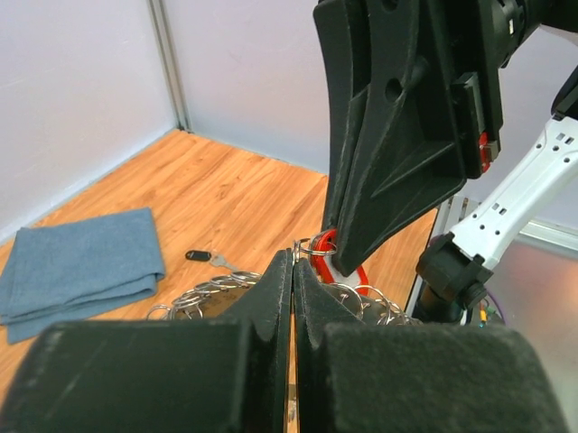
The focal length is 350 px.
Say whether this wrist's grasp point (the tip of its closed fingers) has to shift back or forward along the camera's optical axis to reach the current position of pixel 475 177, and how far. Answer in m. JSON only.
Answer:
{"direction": "forward", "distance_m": 0.023}

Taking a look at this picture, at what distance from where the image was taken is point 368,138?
0.501 feet

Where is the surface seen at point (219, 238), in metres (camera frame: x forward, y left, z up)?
(0.672, 0.144, -0.036)

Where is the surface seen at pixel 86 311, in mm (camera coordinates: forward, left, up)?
(549, 327, -145)

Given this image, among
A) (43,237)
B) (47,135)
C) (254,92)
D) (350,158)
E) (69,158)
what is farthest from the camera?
(254,92)

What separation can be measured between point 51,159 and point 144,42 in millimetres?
340

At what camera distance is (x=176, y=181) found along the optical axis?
79.6cm

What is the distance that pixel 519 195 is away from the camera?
42.4 centimetres

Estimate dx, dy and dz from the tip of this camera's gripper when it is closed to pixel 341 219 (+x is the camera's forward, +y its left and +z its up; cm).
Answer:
(0.8, -2.2, 1.9)

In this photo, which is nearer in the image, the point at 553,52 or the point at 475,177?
the point at 475,177

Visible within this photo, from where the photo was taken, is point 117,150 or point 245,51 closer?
point 245,51

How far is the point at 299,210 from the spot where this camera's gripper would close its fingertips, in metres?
0.582

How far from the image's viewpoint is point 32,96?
644mm

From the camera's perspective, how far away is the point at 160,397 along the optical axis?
3.0 centimetres

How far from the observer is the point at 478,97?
15.7 centimetres

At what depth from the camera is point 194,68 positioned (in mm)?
877

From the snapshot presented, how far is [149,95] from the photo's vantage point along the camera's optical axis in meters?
0.882

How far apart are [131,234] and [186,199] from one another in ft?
0.469

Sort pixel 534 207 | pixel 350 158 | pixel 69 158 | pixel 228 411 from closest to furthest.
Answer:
pixel 228 411 → pixel 350 158 → pixel 534 207 → pixel 69 158

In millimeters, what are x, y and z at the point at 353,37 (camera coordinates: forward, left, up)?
(153, -26, 80)

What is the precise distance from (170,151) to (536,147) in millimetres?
768

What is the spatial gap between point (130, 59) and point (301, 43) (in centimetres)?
40.0

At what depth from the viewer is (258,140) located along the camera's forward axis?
930 millimetres

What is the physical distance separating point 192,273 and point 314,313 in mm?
562

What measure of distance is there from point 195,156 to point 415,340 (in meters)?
0.891

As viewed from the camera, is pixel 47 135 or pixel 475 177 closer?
pixel 475 177

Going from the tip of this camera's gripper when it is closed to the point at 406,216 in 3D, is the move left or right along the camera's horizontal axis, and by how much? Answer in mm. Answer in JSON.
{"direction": "right", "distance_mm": 55}
